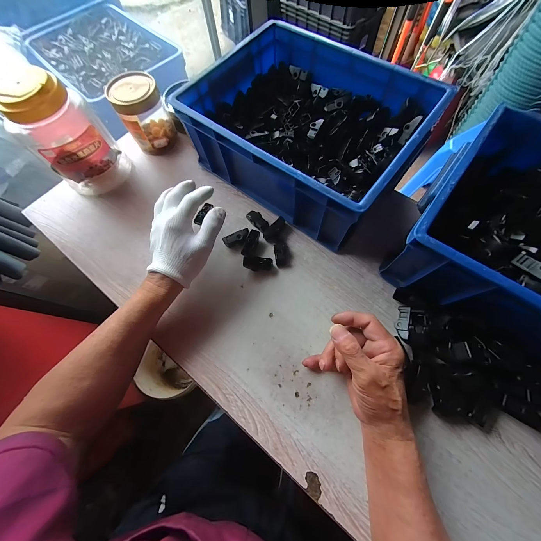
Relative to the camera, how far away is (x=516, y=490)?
0.268m

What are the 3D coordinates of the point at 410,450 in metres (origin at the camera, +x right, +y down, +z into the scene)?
(0.142, 0.181, 0.233)

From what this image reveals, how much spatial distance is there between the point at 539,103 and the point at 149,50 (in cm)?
150.1

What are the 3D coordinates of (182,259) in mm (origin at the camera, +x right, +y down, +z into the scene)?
(-114, -15, 302)

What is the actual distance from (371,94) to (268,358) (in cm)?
46.0

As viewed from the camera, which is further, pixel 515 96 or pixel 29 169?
pixel 515 96

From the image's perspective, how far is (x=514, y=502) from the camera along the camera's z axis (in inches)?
10.44

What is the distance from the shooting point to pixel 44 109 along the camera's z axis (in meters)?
0.318

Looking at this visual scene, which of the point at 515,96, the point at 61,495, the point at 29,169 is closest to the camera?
the point at 61,495

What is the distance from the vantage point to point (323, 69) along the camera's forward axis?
410 mm

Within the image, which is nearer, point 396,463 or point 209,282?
point 396,463

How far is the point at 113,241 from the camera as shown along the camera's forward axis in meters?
0.410

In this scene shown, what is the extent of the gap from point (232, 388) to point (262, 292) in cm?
14.3

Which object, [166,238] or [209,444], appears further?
[209,444]

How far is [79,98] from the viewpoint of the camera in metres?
0.363

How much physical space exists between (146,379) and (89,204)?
2.267ft

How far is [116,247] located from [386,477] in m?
0.495

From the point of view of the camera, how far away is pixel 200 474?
38.2 cm

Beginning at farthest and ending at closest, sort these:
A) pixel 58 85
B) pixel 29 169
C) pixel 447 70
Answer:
pixel 447 70 → pixel 29 169 → pixel 58 85

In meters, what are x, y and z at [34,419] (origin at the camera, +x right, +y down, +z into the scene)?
(-0.249, 0.157, 0.243)

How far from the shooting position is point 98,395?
0.940ft

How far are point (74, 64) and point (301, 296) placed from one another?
132.7cm

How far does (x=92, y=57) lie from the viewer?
0.945 metres
